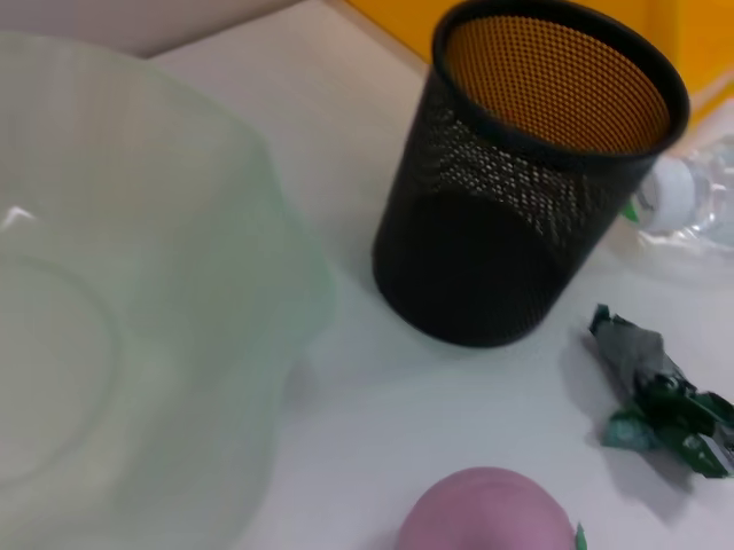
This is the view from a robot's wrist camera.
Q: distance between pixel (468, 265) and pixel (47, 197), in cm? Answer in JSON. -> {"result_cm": 16.3}
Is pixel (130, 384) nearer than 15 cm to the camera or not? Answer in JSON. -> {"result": false}
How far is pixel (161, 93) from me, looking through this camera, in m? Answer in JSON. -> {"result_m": 0.253}
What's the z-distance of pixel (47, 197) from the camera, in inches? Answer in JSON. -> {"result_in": 10.7}
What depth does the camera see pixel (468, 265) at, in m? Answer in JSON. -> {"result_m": 0.243}
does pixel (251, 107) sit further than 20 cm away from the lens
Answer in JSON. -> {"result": true}
